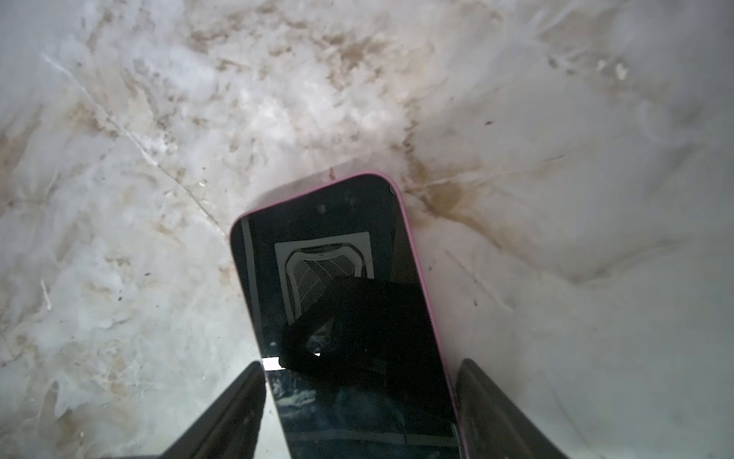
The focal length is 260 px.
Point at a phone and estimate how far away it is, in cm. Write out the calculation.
Location: (325, 251)
Edge pixels: (261, 354), (430, 310)
Size in the image = √((430 - 261)² + (354 - 310)²) = 175 px
True size ≈ 7.4 cm
Distance from the camera = focal length × true size / size in the image = 260 × 7.4 / 175 = 11.0 cm
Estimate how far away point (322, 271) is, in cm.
10.1
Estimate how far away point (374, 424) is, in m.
0.101
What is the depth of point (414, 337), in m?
0.096
